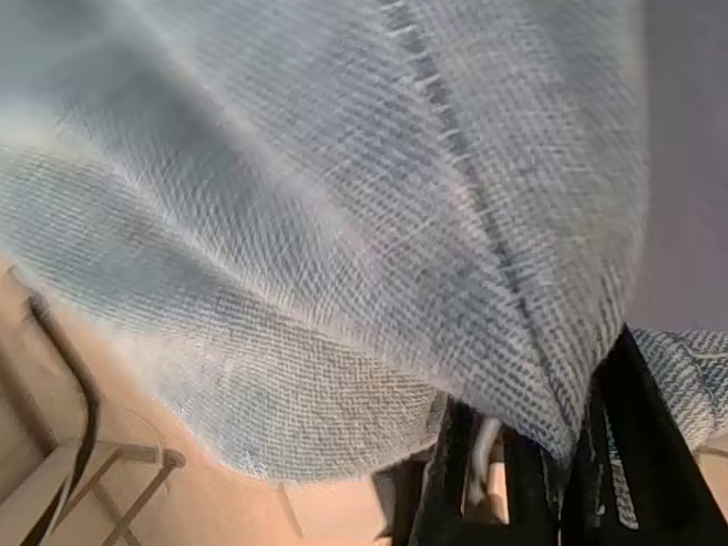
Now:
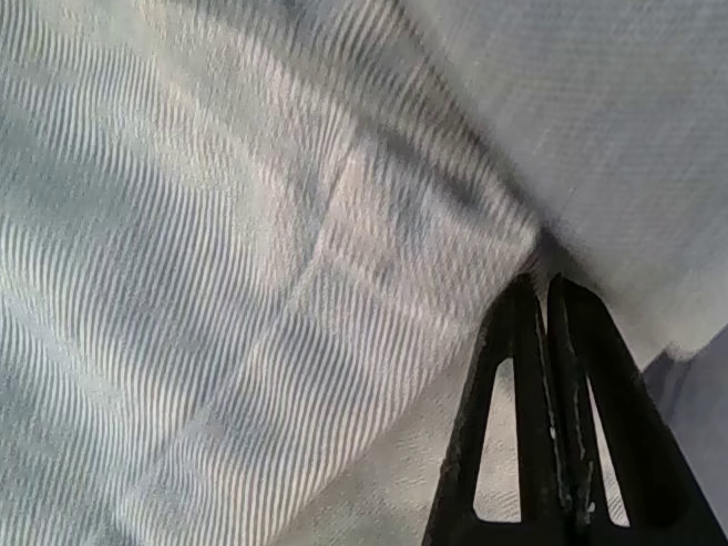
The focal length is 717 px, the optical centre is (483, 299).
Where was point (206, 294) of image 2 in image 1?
out of view
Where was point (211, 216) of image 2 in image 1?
out of view
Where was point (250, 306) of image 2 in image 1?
out of view
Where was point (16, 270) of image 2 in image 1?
out of view
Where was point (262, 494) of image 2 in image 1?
out of view
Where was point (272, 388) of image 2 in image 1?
out of view
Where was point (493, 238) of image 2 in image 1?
out of view
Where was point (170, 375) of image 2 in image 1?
out of view
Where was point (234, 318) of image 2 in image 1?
out of view
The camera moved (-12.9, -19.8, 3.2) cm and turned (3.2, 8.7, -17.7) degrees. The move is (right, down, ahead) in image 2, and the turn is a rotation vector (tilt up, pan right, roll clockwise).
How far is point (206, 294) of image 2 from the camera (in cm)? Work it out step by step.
Match in image 1: out of view, so can't triangulate
Depth by eye ~ 13.0 cm
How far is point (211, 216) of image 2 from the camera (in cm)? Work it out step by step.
Match in image 1: out of view, so can't triangulate
Depth by eye ~ 12.9 cm
